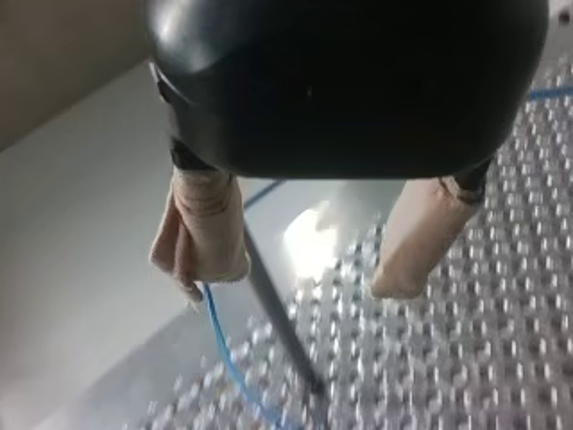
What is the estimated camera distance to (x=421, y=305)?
0.335 metres

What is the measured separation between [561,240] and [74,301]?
136.2 cm

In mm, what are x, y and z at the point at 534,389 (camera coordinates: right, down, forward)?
(128, 90, 280)

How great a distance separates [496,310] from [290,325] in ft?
0.414

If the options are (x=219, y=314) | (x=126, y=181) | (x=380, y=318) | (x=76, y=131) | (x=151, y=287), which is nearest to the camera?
(x=380, y=318)

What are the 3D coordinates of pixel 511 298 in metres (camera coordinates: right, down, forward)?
(0.133, 0.049, 0.321)

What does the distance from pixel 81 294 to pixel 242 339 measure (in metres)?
1.242

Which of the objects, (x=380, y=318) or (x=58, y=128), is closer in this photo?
(x=380, y=318)

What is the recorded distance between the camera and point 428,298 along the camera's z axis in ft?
1.107

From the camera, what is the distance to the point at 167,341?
0.374 metres

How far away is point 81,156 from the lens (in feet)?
6.609

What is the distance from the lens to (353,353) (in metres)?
0.326

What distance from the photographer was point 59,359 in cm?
132.3

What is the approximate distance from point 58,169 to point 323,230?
1.820 m

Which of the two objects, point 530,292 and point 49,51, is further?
point 49,51

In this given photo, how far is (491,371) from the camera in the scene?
0.293m

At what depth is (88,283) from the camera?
1498 millimetres

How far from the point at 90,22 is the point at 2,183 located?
2.524ft

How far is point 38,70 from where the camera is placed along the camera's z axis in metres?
2.248

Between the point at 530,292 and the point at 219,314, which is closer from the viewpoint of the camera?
the point at 530,292

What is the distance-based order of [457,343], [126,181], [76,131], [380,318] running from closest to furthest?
[457,343] → [380,318] → [126,181] → [76,131]

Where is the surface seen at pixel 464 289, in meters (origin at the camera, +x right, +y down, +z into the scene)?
(0.110, 0.046, 0.334)

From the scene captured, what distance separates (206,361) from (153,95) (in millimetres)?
1984
